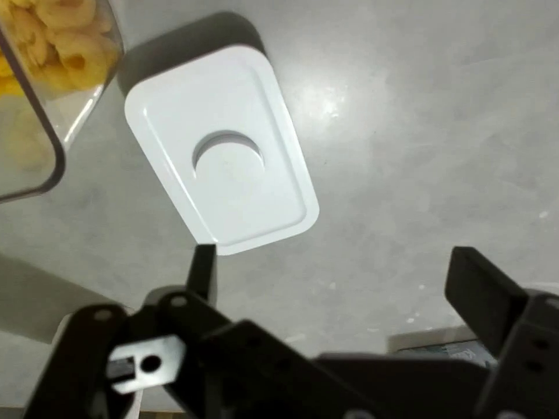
Q: Estimate depth: the lid at (180,96). Answer n/a if you can't see it.
A: 282 millimeters
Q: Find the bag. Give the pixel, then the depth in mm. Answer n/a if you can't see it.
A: n/a
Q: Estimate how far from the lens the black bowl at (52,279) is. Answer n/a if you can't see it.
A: n/a
Q: depth from camera for point (540,180)
A: 388 millimeters
